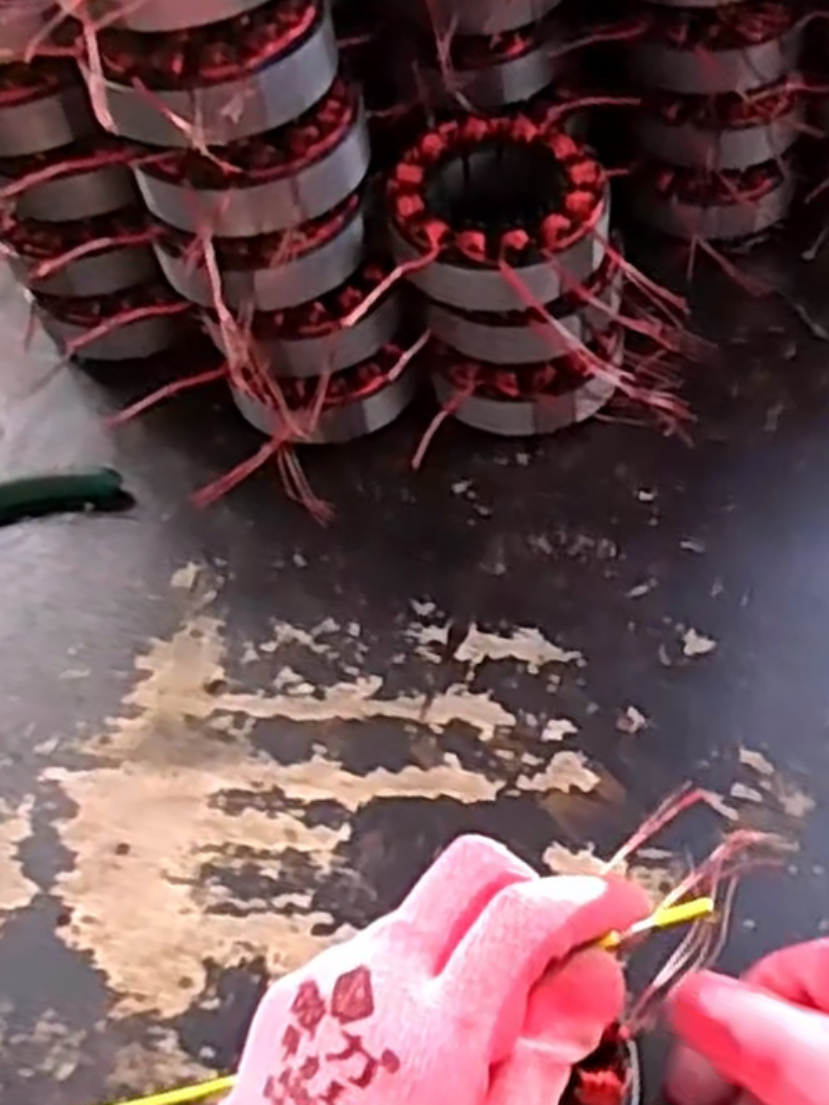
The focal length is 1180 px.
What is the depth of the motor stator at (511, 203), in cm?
47.5
